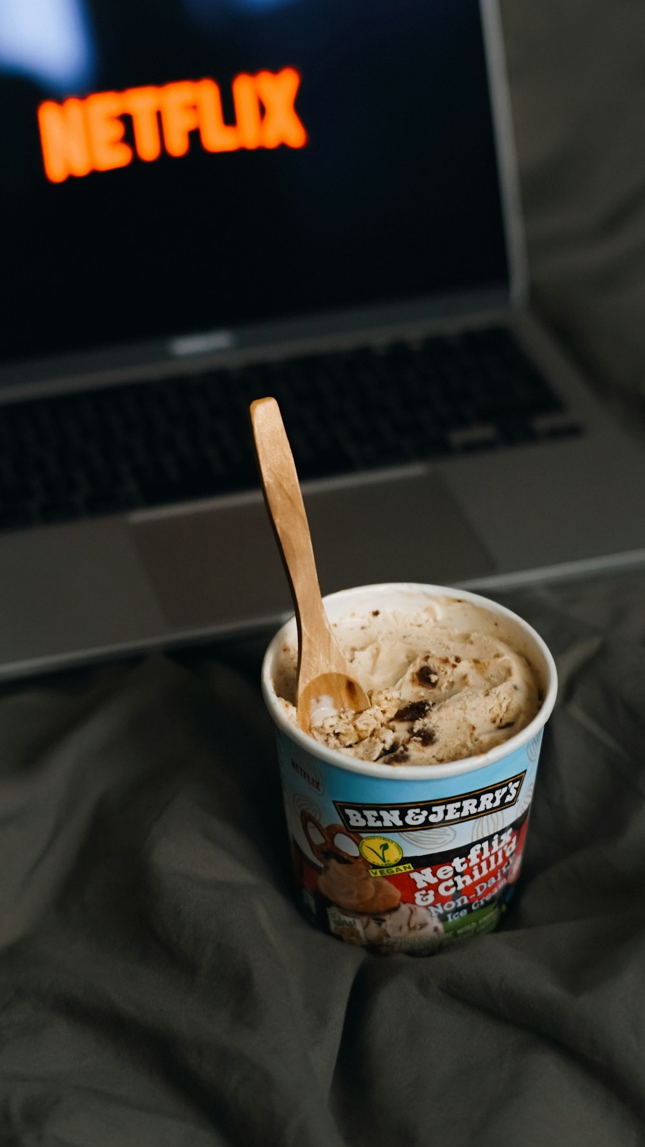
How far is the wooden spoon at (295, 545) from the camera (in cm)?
50.2
